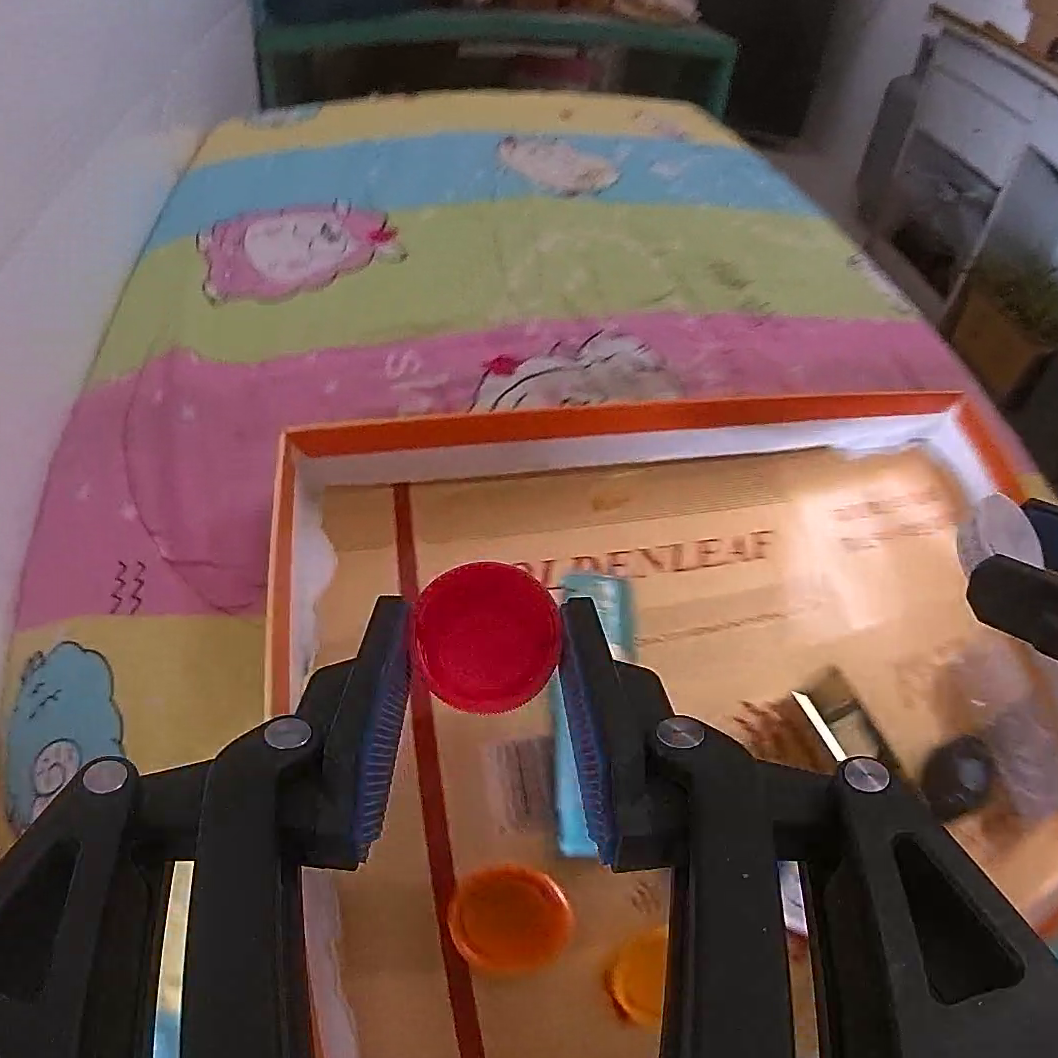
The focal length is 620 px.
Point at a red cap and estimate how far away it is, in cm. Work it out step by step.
Pixel: (487, 629)
Edges: (486, 562), (486, 712)
Apparent size = 712 - 562 = 150 px
Actual size ≈ 3.0 cm
Distance from the camera = focal length × actual size / apparent size = 620 × 3.0 / 150 = 12.4 cm
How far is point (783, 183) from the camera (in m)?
0.441
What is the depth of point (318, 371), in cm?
25.8
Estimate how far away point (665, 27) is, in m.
0.843
